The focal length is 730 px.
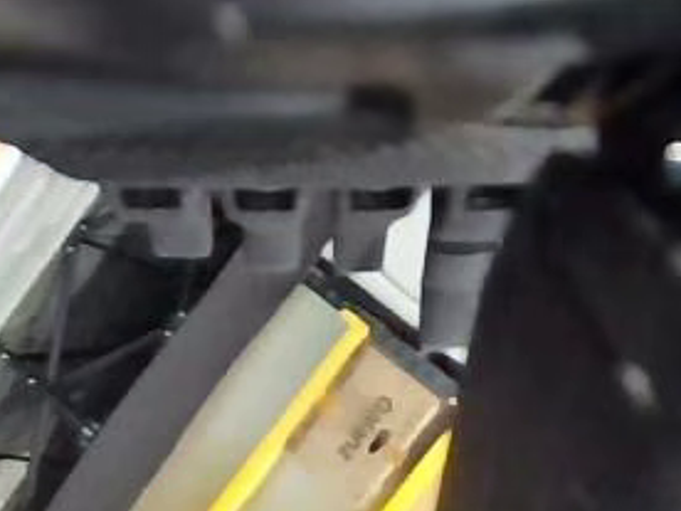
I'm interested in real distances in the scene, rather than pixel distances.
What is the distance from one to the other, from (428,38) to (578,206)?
16 millimetres

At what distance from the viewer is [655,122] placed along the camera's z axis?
2.06 inches

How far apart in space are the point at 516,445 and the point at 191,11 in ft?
0.129

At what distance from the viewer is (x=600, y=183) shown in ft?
0.173

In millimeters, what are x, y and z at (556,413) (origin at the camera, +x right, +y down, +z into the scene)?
(16, 12, 53)

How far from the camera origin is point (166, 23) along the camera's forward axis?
0.049m

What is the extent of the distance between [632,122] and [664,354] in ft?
0.056

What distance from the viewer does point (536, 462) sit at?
0.055 metres

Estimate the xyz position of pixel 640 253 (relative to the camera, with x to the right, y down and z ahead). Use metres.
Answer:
(0.019, 0.000, 0.049)

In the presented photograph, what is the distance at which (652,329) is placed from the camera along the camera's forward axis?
4.7 centimetres

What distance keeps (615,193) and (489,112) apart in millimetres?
12

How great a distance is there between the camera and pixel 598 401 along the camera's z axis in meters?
0.050

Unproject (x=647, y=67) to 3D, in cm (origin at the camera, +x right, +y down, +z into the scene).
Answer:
(2.1, -1.2, 5.1)

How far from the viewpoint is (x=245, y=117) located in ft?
0.188

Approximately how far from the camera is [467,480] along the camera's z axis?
6.5 cm

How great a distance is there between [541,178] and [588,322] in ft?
0.047

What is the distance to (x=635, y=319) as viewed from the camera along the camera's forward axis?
48mm

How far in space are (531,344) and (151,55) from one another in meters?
0.035
